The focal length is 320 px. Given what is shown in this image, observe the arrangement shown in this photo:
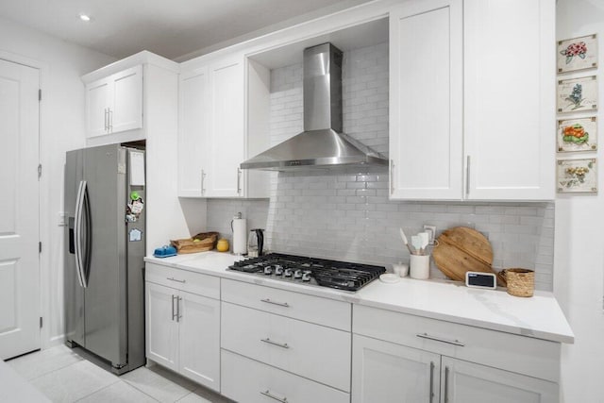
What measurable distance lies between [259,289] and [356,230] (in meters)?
0.85

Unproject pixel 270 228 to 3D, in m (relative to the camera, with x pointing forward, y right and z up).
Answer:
(2.88, -0.28, -0.25)

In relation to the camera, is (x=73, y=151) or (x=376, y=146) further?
(x=73, y=151)

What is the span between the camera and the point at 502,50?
5.41ft

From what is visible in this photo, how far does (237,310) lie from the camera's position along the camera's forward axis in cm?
215

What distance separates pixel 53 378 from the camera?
8.41ft

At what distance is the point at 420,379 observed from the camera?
1.55 m

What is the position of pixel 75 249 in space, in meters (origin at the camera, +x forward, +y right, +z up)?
(2.93, -2.06, -0.44)

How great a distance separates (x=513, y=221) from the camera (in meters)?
1.91

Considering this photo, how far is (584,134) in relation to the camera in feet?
5.71

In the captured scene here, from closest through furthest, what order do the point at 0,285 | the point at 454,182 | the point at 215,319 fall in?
the point at 454,182 → the point at 215,319 → the point at 0,285

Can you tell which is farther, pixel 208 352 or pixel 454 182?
pixel 208 352

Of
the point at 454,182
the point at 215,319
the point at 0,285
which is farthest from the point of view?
the point at 0,285

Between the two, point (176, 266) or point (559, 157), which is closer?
point (559, 157)

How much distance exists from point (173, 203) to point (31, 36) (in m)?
2.00

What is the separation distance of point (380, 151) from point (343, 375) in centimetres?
149

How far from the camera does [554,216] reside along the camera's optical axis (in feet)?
5.96

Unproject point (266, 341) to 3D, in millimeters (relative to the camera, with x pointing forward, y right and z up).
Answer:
(2008, -221, -872)

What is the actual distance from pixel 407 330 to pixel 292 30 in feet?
6.90

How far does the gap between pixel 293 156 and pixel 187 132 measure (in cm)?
130

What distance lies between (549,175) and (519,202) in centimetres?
33

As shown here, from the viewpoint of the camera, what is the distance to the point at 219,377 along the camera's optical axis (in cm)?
223

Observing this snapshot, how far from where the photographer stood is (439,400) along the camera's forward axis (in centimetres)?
150
